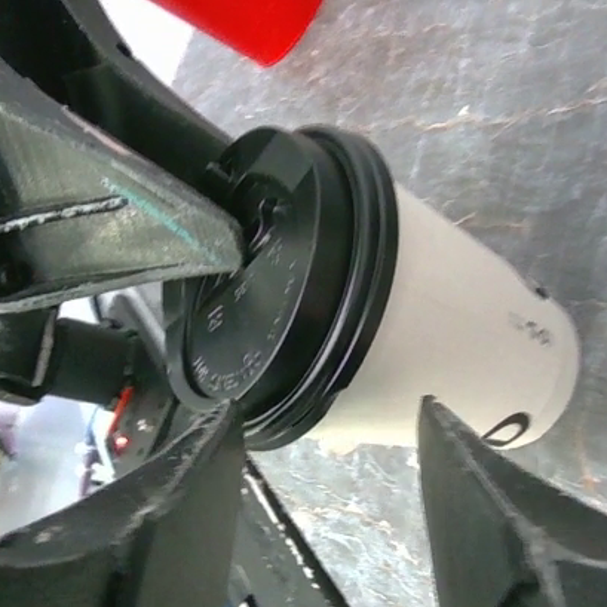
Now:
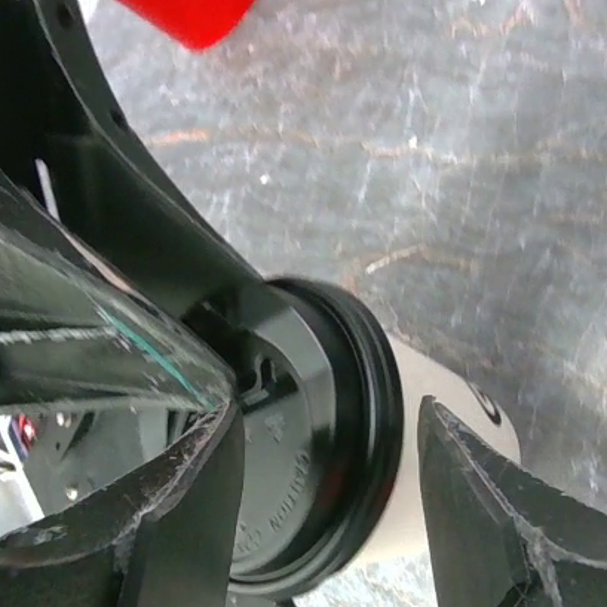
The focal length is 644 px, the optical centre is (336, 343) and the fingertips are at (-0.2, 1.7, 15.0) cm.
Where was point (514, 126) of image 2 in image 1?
[565, 74]
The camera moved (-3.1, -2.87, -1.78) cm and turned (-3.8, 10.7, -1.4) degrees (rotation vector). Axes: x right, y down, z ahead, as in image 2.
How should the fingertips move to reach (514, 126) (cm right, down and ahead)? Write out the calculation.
Same point in image 1: (565, 74)
Lens distortion: small
Corrected for the turn = (565, 74) rotated by (3.8, -10.7, 1.4) degrees = (448, 41)
Shift in y = 41 - 126 = -85 px
Pixels from centre = 41 - 343 = -302 px
Depth = (focal length × move down - pixels from centre × move ahead) / shift = (644 × (-2.87) - (-302) × (-1.78)) / (-85) = (-1848.28 - 537.56) / (-85) = -2385.84 / (-85) = 28.1 cm
Right of the camera = (x - centre x) × depth / focal length = (514 - 336) × 28.1 / 644 = 7.8 cm
Down from the camera = (y - centre y) × depth / focal length = (126 - 343) × 28.1 / 644 = -9.5 cm
Offset = (right, down, depth) - fingertips = (7.8, -9.5, 28.1) - (-0.2, 1.7, 15.0) = (8.0, -11.2, 13.1) cm
Between the fingers? no
